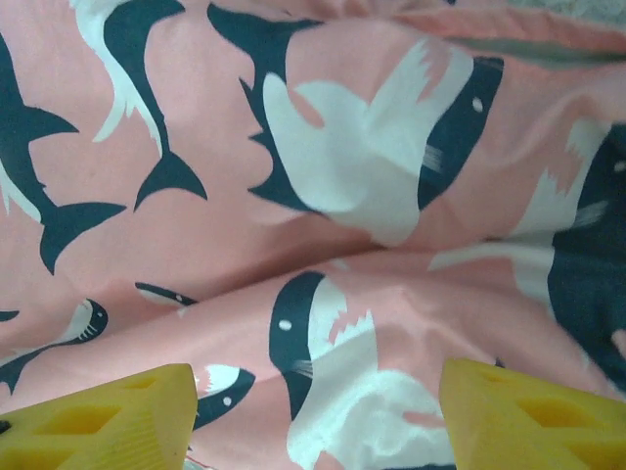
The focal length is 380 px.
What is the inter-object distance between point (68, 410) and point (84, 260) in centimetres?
14.7

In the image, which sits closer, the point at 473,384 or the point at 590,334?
the point at 473,384

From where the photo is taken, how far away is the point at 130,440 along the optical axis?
6.3 cm

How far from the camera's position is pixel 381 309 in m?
0.147

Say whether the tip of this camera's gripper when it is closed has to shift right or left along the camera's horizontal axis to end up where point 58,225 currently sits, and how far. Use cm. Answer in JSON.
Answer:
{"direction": "left", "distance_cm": 13.5}

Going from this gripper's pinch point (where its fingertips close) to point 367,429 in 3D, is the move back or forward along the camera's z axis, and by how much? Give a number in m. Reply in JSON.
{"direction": "forward", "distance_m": 0.062}

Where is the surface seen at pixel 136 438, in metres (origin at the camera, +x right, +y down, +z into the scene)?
(-0.031, 0.035, 0.065)

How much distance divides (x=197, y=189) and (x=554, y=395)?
0.147 metres

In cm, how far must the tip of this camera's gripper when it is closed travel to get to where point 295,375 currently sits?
7.3

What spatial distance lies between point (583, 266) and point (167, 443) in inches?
5.91

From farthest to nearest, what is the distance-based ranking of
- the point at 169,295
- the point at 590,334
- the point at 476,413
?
the point at 169,295 → the point at 590,334 → the point at 476,413

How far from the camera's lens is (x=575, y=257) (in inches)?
5.68

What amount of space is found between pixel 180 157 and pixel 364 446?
0.481 ft

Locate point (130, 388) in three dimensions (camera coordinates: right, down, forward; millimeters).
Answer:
(-37, 31, 77)

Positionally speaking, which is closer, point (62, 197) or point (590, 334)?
point (590, 334)

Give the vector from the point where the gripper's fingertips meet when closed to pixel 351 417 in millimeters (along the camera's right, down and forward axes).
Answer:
(14, 39, 63)

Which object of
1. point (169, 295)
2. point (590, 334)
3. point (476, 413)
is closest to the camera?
point (476, 413)

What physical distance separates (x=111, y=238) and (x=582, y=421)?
196 mm

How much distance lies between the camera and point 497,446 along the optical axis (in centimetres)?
6.7

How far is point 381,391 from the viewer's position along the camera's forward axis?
15.2 centimetres

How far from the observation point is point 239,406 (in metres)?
0.173

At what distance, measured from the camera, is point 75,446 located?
2.28 inches

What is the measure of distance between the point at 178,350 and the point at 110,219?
0.245 ft

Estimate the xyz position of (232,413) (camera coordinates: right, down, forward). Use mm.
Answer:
(-38, 82, 174)

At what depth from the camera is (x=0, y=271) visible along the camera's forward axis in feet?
0.694

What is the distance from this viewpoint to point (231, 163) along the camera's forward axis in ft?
0.523

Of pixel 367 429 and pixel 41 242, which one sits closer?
pixel 367 429
